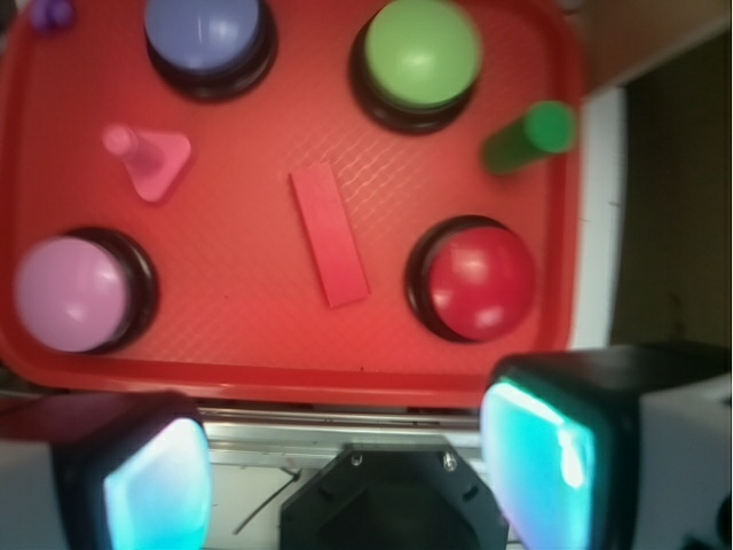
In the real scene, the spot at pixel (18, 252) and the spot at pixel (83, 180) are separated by 6.8 cm, point to point.
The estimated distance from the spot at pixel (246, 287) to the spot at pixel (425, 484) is 16.7 cm.
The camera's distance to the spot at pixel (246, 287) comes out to 25.2 cm.
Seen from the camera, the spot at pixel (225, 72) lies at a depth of 22.9 cm.
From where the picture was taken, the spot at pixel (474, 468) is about 23.5 cm away.
